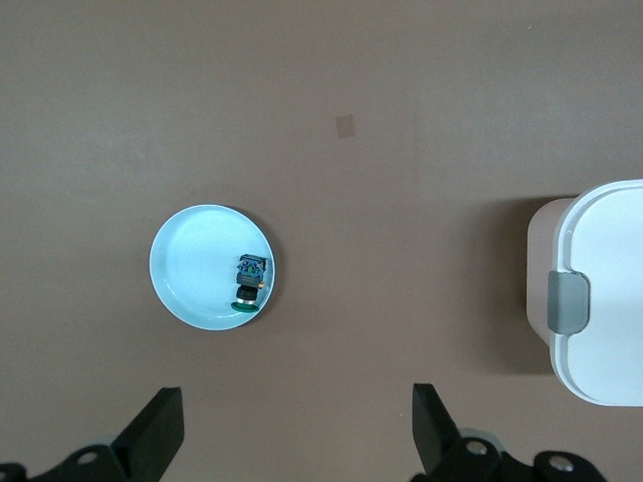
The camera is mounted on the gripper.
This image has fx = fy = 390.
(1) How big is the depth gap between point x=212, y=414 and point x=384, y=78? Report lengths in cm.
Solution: 9.6
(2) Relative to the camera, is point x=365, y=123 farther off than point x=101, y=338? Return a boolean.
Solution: False
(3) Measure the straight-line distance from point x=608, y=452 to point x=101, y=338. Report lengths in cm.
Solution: 78.7
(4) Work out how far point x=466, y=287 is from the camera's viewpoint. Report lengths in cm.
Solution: 55.2
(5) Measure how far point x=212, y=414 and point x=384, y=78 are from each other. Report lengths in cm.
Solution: 56.2
